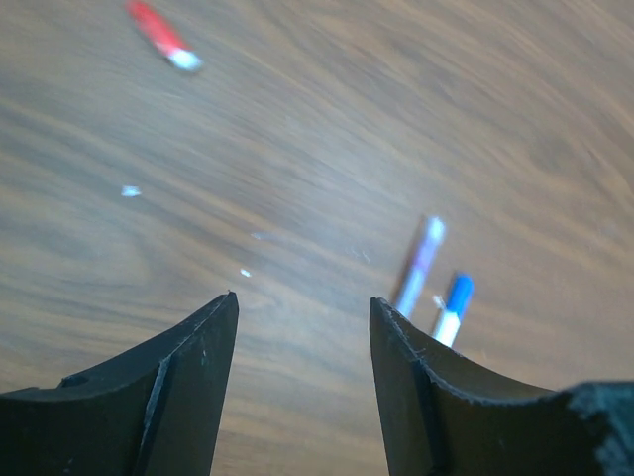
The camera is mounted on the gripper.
> How far into the scene is point [61, 351], counting from the camera? Report lengths in cm. Return JSON.
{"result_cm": 24.2}
> How far into the scene is point [266, 405], counting from the camera? Report lengths in cm. Return JSON.
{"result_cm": 28.2}
> How far into the scene is point [311, 403], counting from the camera? Report lengths in cm. Return JSON.
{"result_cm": 29.1}
> How far into the scene is point [405, 83], counting from the camera? Report lengths in cm. Return JSON.
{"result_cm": 26.5}
